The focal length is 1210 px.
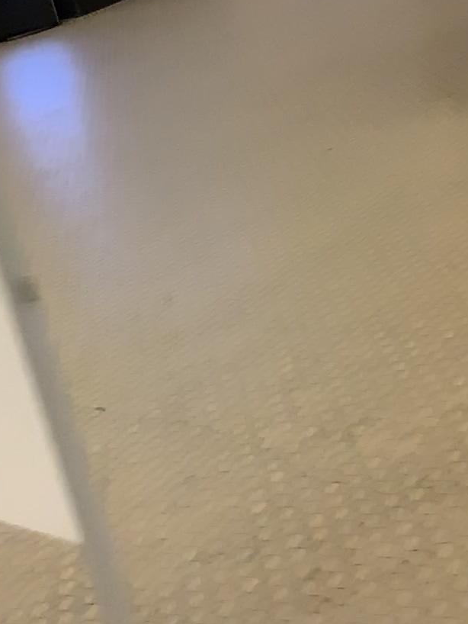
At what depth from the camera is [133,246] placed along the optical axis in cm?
466

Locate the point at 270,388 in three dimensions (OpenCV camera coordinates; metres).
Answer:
(0.10, 0.21, 3.32)

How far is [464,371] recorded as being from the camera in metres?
3.13

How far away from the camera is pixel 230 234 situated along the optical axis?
15.0ft

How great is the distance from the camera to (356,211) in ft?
14.7

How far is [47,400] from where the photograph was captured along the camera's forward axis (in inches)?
51.2

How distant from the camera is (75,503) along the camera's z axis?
134cm

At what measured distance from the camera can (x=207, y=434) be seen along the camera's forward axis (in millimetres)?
3150

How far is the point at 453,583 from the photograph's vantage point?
7.72ft

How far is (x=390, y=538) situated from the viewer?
100 inches
